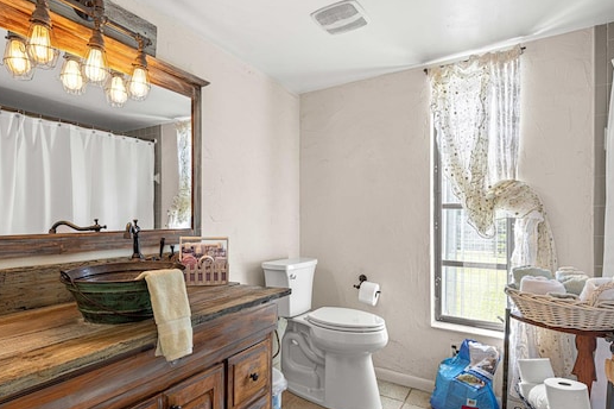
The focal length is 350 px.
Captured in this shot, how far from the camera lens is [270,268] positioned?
242cm

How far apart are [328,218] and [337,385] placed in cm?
126

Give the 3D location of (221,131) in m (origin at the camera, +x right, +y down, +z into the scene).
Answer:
(-0.55, -0.47, 2.22)

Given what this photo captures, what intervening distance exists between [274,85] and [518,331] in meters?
2.35

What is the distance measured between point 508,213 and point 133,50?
227cm

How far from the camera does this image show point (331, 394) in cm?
225

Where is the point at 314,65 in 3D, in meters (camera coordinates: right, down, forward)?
(0.04, -0.99, 2.53)

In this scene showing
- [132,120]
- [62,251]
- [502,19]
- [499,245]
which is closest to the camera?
[62,251]

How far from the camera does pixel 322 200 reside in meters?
2.96

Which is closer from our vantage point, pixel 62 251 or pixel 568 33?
pixel 62 251

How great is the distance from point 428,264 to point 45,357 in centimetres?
229

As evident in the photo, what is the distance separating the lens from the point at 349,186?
2.84 m

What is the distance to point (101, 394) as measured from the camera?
90 cm

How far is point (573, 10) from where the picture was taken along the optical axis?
193cm

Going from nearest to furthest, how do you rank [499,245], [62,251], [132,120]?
1. [62,251]
2. [132,120]
3. [499,245]

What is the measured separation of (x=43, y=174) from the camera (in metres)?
1.32

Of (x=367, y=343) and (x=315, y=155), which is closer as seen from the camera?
(x=367, y=343)

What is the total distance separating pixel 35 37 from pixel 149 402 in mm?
1303

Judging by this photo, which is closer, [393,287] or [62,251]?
[62,251]

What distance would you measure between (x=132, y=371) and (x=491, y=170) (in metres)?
2.26

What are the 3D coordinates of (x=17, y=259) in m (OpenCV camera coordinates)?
(-1.07, 0.20, 1.23)

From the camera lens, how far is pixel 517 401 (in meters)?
2.23

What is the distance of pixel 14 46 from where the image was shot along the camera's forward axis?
48.2 inches
